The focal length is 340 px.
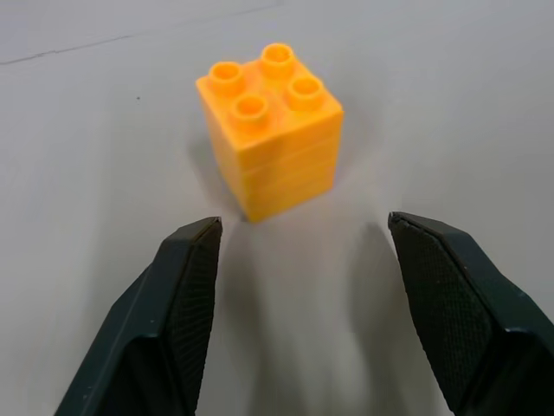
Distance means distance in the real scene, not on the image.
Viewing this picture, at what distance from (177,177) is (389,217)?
0.075 metres

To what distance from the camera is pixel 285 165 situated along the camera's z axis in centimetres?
10.0

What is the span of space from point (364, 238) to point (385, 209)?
0.014 meters

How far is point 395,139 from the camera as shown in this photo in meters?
0.136

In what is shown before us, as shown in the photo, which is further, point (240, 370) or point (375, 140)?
point (375, 140)

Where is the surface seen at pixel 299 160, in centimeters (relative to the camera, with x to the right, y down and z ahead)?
(0.6, -1.3, 10.1)

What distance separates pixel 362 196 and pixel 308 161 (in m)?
0.030

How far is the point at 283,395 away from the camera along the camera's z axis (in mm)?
89

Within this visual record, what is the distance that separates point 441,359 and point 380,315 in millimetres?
31

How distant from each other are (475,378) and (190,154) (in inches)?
4.30

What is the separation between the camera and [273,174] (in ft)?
0.330

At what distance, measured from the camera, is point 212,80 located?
3.79 inches

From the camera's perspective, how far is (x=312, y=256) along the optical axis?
0.112 meters

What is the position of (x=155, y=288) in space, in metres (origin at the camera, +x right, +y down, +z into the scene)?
(-0.023, 0.016, 0.064)

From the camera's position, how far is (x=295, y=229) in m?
0.116

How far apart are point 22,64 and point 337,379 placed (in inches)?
7.63

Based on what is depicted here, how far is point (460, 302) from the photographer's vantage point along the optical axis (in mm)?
64

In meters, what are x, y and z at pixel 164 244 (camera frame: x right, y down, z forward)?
(-0.027, 0.009, 0.080)

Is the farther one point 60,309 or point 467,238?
point 60,309

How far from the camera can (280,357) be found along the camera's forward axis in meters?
0.095
